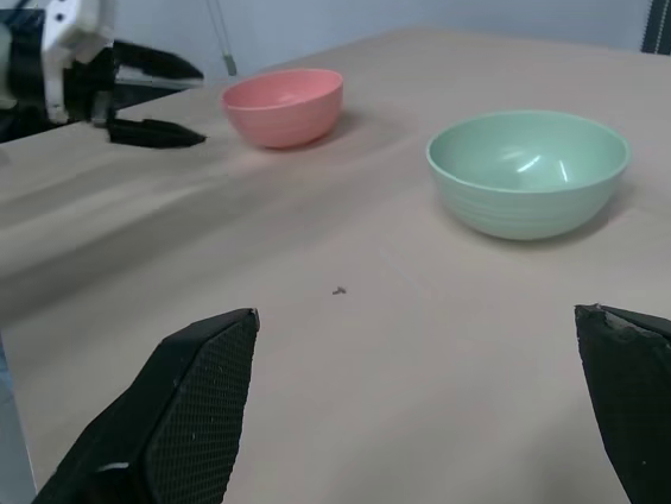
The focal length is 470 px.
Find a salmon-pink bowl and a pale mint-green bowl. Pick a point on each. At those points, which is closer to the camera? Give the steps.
Salmon-pink bowl: at (299, 121), depth ≈ 44.9 cm
Pale mint-green bowl: at (524, 175), depth ≈ 35.4 cm
Comparison: 35.4 < 44.9
Closer to the camera: pale mint-green bowl
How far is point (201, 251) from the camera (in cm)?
34.5
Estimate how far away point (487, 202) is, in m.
0.28
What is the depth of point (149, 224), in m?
0.39
